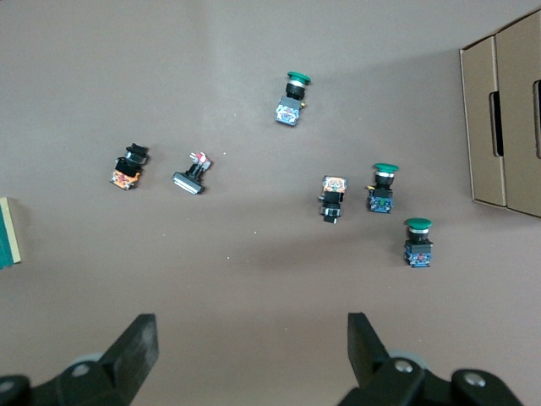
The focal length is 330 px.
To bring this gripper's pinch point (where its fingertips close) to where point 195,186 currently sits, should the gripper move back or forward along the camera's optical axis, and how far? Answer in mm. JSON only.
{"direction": "forward", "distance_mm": 374}

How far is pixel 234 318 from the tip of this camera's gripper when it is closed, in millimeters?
468

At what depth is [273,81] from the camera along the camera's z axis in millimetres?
530

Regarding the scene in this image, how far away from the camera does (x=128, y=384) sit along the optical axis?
4.81 inches

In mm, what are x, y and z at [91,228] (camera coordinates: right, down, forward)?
(-328, 44, 588)

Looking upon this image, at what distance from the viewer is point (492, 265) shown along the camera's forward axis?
1.844 feet

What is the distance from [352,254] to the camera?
571mm

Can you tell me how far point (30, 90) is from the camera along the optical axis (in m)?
0.552

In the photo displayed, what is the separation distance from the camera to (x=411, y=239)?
0.552 m

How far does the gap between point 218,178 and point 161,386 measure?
0.424 metres

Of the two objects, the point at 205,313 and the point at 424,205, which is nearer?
the point at 424,205

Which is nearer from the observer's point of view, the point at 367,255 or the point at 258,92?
the point at 258,92

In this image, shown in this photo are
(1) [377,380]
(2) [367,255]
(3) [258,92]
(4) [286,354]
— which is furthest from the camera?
(4) [286,354]

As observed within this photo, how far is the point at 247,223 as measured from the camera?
22.50 inches

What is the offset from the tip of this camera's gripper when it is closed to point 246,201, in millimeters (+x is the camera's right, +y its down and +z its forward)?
(-35, -64, 401)

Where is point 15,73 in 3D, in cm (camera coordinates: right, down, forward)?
(-43.4, -22.2, 54.8)

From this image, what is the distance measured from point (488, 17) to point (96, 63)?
627mm

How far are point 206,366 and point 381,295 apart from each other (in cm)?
35.5

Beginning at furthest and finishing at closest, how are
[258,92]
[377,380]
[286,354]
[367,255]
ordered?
[286,354], [367,255], [258,92], [377,380]

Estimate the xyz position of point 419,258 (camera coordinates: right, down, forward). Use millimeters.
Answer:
(243, 90, 539)

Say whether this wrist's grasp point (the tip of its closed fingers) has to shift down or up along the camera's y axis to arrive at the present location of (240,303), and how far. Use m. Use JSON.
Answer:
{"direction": "down", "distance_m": 0.121}

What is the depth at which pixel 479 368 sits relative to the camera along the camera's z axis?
1.948ft

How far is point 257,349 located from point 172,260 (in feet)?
0.758

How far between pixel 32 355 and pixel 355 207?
68.4 cm

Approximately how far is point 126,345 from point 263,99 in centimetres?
47.3

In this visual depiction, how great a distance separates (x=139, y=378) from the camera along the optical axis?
0.434 ft

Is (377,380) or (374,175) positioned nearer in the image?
(377,380)
